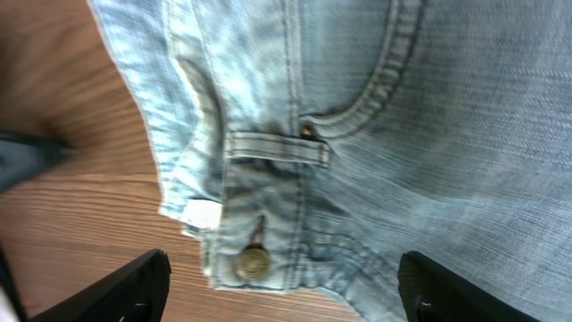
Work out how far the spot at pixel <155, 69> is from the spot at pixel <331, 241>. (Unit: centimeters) 17.0 cm.
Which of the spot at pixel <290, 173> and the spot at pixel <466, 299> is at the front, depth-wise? The spot at pixel <466, 299>.
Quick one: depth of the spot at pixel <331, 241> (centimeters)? 19.9 cm.
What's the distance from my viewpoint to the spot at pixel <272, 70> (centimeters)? 16.9 cm.
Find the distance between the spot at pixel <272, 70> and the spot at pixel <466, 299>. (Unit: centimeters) 14.3 cm.
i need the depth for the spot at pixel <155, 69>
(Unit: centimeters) 20.1 cm.
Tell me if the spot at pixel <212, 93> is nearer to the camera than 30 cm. Yes.
